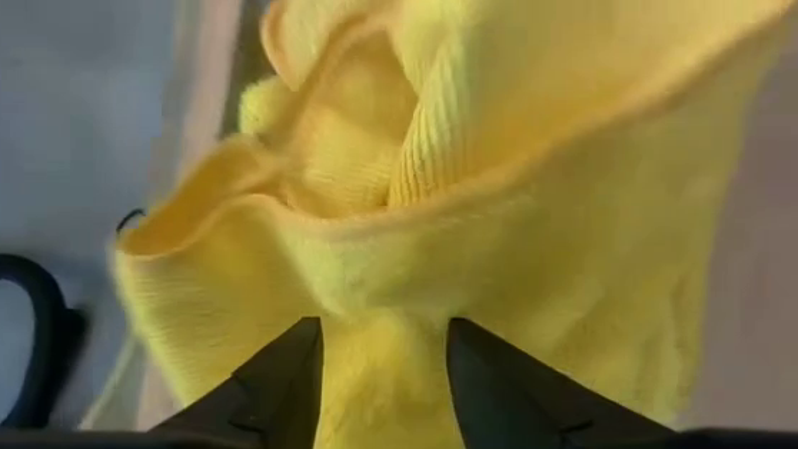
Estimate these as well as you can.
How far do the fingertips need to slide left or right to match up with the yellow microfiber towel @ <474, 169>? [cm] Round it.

2 centimeters right

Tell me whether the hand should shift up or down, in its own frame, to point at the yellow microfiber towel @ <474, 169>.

up

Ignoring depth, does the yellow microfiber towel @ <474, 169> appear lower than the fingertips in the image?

no

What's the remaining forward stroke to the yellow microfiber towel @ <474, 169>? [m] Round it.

approximately 0.02 meters

